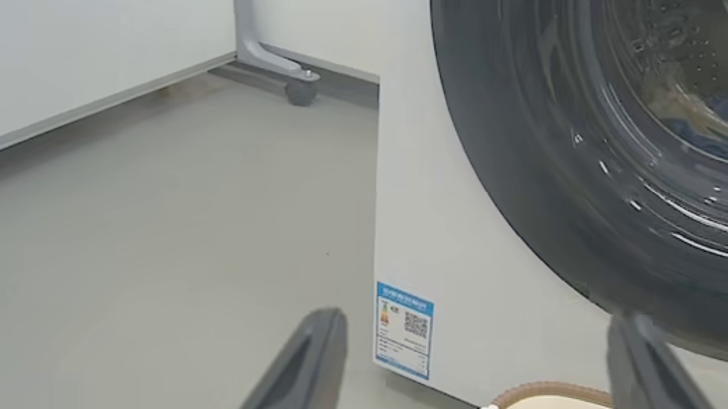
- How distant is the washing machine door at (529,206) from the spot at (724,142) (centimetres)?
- The distance of the spot at (724,142) from the washing machine door at (529,206) is about 15.1 centimeters.
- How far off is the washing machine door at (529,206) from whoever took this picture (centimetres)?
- The washing machine door at (529,206) appears at a camera distance of 51.0 centimeters.
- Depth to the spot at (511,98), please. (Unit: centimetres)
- The distance from the camera to the spot at (511,98) is 49.0 centimeters.
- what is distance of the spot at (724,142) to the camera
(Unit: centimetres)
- The distance from the camera to the spot at (724,142) is 46.9 centimeters.
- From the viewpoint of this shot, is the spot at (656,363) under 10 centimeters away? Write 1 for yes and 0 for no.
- 1
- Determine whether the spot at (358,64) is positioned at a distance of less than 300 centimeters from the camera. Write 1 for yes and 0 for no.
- 1
